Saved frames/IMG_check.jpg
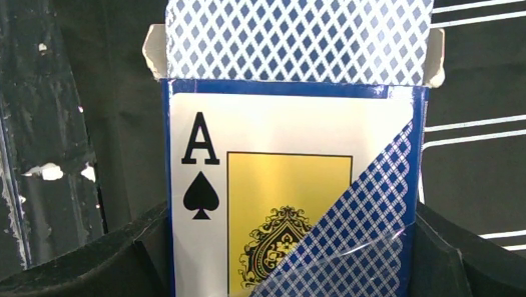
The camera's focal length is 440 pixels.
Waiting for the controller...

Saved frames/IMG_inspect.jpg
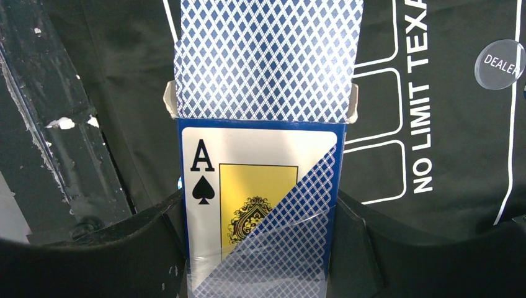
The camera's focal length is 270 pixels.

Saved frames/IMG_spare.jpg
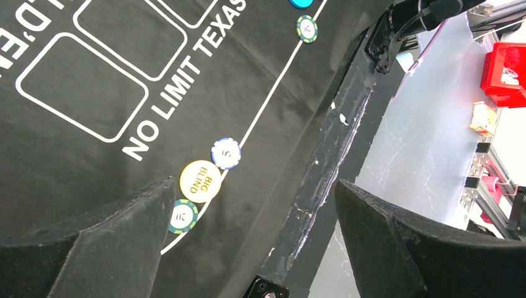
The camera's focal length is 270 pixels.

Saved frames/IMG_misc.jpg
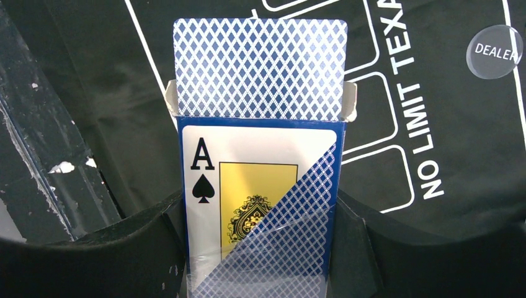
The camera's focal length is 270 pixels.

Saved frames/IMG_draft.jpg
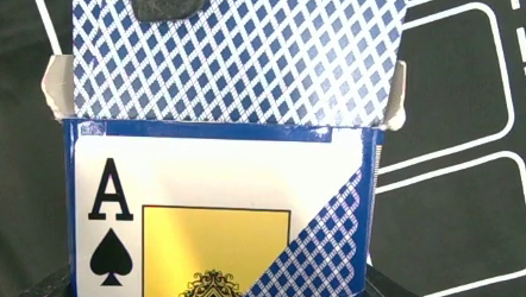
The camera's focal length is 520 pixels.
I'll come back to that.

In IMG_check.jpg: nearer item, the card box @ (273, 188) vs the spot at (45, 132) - The card box @ (273, 188)
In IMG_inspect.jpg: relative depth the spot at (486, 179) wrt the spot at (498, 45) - 4.2 cm
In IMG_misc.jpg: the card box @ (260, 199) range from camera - 11.0 cm
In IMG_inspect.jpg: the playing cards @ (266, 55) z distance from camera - 9.6 cm
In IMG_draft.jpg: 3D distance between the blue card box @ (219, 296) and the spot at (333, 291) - 2.4 cm
